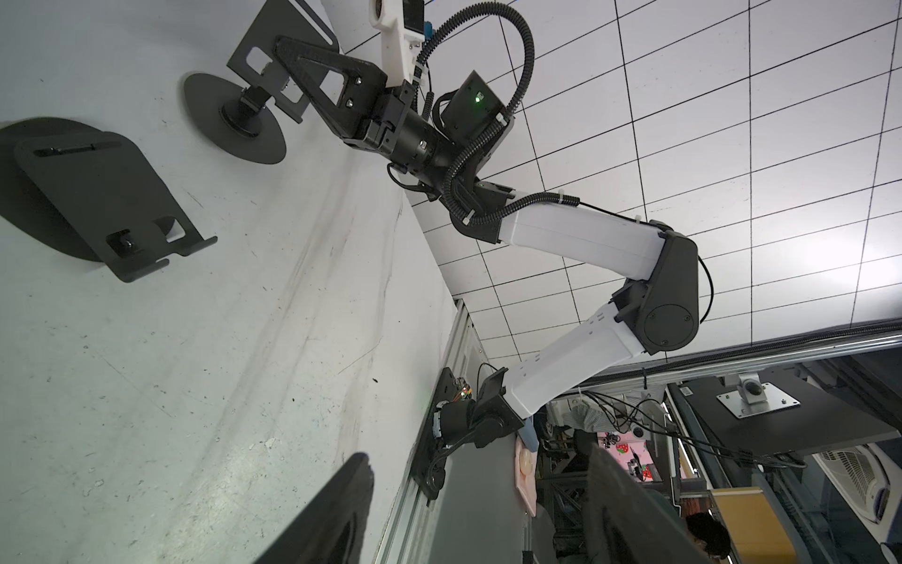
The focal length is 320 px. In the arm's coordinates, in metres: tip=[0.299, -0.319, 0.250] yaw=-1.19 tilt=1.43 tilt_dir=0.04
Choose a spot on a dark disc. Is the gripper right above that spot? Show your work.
Dark disc: at (211, 90)
Going straight down, the gripper lands at: (63, 519)
Offset right in the picture ≈ -0.097 m (measured parallel to the ground, though from here the point appears right of the landing spot)
Offset up in the picture ≈ 0.296 m
Picture right, in the arm's axes = (cos(yaw), sin(yaw)) = (cos(-1.19), sin(-1.19)) = (0.372, -0.928)
Picture up, in the arm's axes = (-sin(yaw), cos(yaw)) = (0.928, 0.372)
Move = offset right * picture right + offset up * picture up = -0.097 * (0.372, -0.928) + 0.296 * (0.928, 0.372) = (0.239, 0.200) m
New position = tip + move = (0.299, -0.319) + (0.239, 0.200) = (0.538, -0.119) m
Distance to move = sqrt(0.239^2 + 0.200^2) = 0.312 m
Lined up (within 0.02 m)? 0.312 >= 0.02, so no
